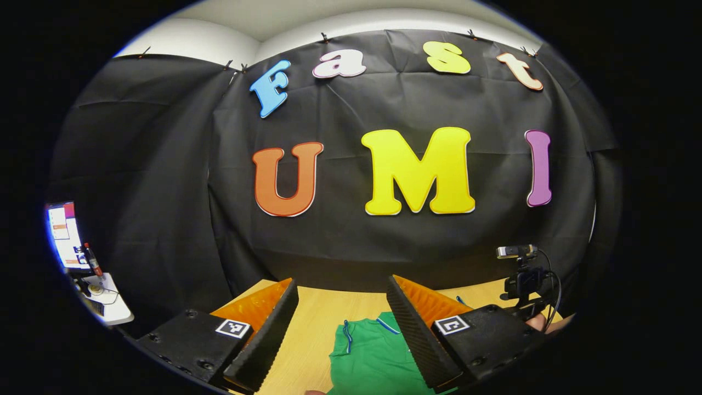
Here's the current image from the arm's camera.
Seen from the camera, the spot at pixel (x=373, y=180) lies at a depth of forty-eight centimetres.
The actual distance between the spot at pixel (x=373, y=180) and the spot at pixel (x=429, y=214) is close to nineteen centimetres.
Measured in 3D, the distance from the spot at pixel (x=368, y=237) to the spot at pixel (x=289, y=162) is thirty-six centimetres.
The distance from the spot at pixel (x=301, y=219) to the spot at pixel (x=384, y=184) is twenty-eight centimetres.
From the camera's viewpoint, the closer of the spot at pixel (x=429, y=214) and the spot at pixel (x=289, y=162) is the spot at pixel (x=429, y=214).
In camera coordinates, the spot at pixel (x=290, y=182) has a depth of fifty-four centimetres.
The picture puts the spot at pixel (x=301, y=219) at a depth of fifty-four centimetres.
